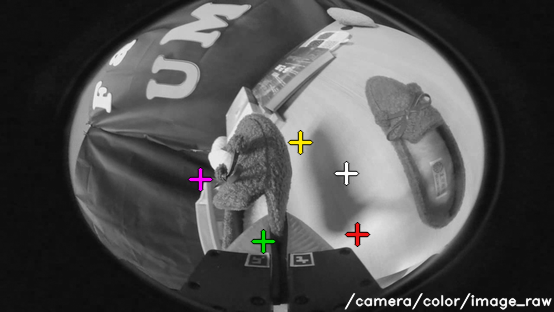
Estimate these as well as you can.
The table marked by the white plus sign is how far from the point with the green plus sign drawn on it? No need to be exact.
18 centimetres.
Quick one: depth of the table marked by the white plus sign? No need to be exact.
22 centimetres.
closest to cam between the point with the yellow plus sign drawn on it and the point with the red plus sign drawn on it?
The point with the red plus sign drawn on it.
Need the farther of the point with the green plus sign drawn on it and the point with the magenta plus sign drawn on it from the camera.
The point with the magenta plus sign drawn on it.
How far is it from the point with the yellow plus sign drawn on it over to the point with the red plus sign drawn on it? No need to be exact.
25 centimetres.
